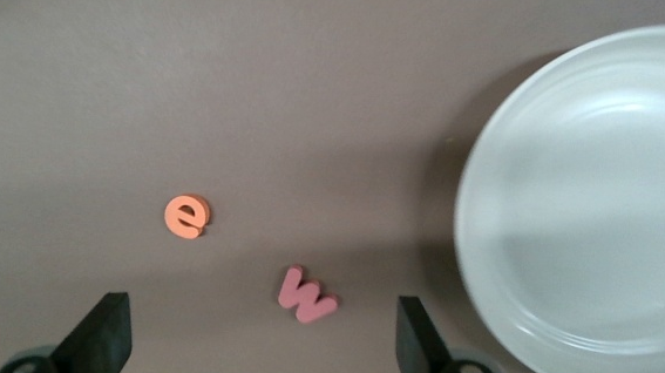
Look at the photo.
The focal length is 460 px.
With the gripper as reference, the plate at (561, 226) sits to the right.
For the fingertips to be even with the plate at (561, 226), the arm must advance 8.8 cm.
